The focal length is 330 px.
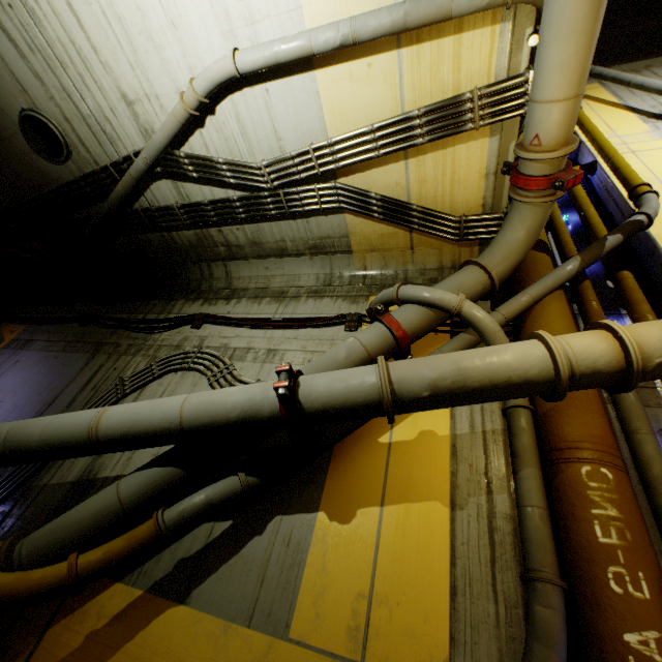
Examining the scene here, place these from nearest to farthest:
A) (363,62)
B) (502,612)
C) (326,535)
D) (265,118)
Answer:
1. (502,612)
2. (326,535)
3. (363,62)
4. (265,118)

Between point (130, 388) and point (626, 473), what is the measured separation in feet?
21.0

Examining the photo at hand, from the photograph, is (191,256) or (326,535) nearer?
(326,535)

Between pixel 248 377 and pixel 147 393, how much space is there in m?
1.73

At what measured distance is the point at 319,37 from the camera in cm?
370

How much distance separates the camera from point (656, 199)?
5.19 m

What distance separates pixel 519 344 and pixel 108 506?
4.23 metres

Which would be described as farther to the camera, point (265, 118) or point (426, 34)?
point (265, 118)

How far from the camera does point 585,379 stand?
9.04 feet

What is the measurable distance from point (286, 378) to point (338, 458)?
1419mm

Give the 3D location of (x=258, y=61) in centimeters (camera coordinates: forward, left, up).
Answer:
(399, 88, 325)

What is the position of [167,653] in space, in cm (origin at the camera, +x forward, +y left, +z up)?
(296, 147, -288)

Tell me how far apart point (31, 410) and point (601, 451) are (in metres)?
8.07

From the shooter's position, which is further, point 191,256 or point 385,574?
point 191,256

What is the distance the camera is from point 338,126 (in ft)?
15.0

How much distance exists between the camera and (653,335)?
2.70 m

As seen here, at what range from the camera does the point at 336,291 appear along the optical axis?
19.8 ft

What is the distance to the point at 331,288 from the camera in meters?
6.14

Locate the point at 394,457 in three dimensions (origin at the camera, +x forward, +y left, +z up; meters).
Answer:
(3.71, -0.71, -1.42)

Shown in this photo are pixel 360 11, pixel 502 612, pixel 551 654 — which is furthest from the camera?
pixel 360 11

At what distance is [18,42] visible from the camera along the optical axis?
4.74 m

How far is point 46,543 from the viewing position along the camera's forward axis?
10.4ft

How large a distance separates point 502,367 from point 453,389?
446mm
